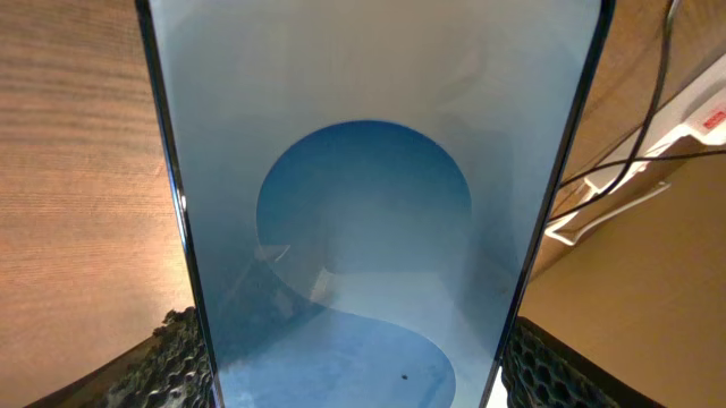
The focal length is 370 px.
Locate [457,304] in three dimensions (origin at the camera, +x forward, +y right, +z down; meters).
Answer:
(0.088, 0.023, 0.024)

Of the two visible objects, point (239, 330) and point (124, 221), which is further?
point (124, 221)

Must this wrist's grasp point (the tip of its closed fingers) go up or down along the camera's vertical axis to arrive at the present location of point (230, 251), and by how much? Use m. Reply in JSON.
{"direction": "up", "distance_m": 0.024}

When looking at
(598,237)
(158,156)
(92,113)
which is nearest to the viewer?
(92,113)

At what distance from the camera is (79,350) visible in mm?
222

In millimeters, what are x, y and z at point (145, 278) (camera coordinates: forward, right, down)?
(201, -120, 40)

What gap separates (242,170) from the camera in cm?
7.2

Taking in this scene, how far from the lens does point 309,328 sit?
9.0cm

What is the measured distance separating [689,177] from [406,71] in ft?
2.81

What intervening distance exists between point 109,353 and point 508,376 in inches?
10.06

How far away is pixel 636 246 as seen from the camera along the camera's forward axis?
28.60 inches

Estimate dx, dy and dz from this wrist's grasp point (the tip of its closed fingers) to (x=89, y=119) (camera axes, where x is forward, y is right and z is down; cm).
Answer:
(3.0, -9.4, -6.3)

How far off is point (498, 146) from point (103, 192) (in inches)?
6.04

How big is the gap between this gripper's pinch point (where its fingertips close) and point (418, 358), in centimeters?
1.6

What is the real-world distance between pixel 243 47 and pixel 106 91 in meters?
0.09

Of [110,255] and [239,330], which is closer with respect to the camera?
[239,330]

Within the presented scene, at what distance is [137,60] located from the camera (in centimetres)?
11.9

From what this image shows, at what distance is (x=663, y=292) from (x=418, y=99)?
84.9cm

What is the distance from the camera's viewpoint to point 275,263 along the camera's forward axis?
0.266ft

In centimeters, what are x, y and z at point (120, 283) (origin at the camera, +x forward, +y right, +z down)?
(19.4, -12.9, 4.2)

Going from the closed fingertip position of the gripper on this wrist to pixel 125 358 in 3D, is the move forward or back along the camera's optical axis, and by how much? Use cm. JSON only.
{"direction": "back", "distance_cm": 2.7}

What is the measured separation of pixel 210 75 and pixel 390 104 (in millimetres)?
33

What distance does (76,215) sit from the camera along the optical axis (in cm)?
15.1

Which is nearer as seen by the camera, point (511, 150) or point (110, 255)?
point (511, 150)

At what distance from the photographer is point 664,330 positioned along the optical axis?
676mm

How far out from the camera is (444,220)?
79mm

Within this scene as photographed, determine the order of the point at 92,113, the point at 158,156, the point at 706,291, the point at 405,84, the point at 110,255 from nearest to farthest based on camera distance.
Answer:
the point at 405,84, the point at 92,113, the point at 158,156, the point at 110,255, the point at 706,291
